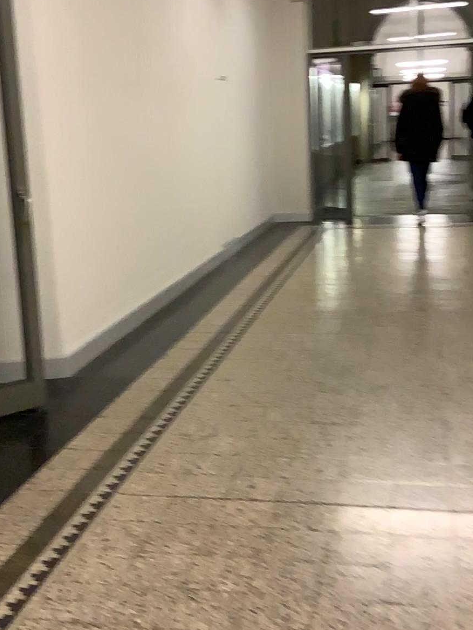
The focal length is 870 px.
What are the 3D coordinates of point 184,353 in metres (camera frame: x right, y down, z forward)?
(-0.28, 0.21, 4.80)

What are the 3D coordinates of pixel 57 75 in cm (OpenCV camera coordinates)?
(-92, -123, 441)

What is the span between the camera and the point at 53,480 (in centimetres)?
335

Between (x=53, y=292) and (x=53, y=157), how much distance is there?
691 mm

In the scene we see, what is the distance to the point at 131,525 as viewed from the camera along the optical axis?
3.03m

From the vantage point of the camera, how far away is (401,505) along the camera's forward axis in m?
3.11

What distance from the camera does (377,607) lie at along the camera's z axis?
2.48m

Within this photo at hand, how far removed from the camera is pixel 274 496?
10.5ft

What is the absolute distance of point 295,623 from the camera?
2.42m

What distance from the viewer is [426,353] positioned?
468 cm

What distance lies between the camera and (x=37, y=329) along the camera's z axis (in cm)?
427

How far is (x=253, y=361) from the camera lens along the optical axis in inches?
182

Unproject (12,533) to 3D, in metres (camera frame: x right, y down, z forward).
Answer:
(-0.74, 0.72, 2.95)
